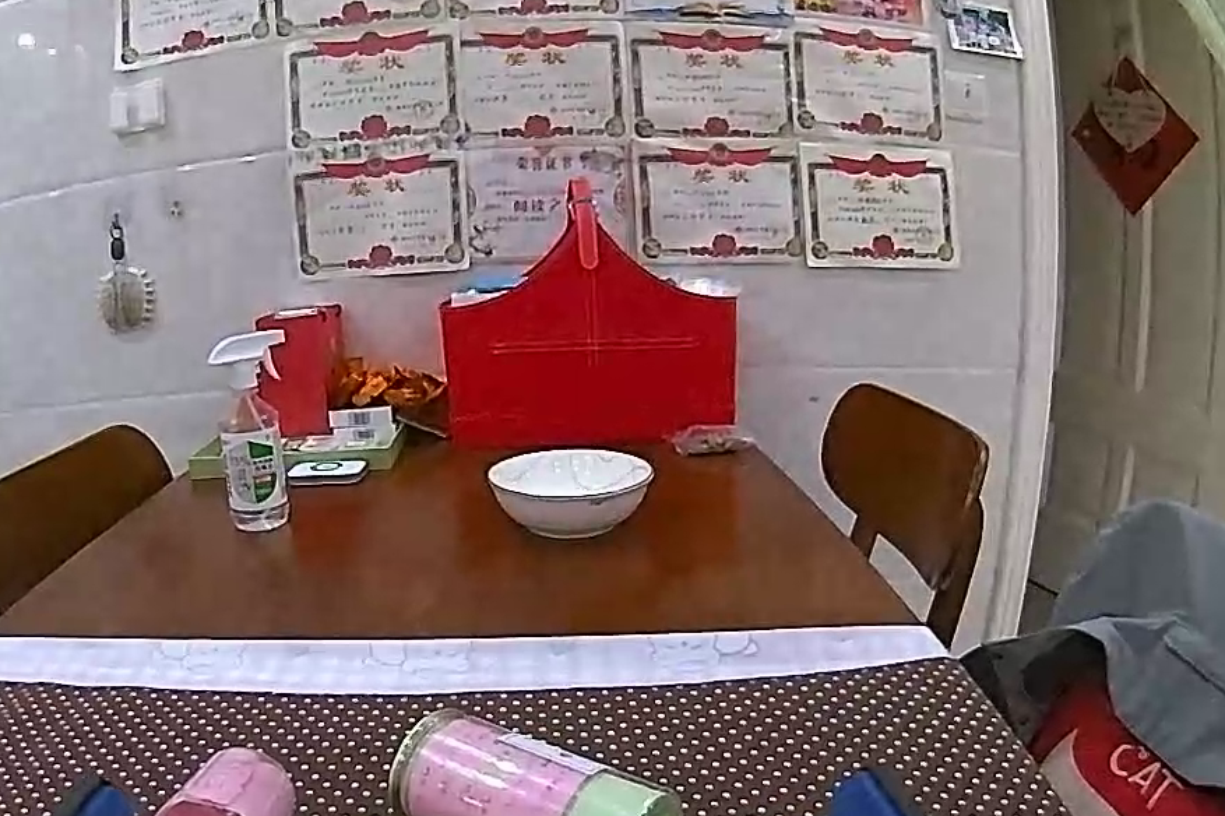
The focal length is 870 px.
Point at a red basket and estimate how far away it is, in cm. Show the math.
Location: (599, 350)
Endpoints: (442, 320), (735, 302)
Size in the image = √((735 - 442)² + (320 - 302)²) = 294 px
True size ≈ 41.7 cm
Depth = focal length · true size / size in the image = 870 · 41.7 / 294 = 123.4 cm
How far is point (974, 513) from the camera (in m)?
0.860
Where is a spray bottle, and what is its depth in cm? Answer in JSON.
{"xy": [250, 431], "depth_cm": 93.6}
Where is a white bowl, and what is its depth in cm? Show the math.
Location: (567, 495)
Endpoints: (495, 493), (644, 493)
Size in the image = 644 - 495 = 149 px
True size ≈ 14.9 cm
Depth = focal length · true size / size in the image = 870 · 14.9 / 149 = 87.0 cm
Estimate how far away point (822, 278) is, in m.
1.318
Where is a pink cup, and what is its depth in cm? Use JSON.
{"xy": [235, 804], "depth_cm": 39.0}
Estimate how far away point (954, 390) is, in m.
1.365
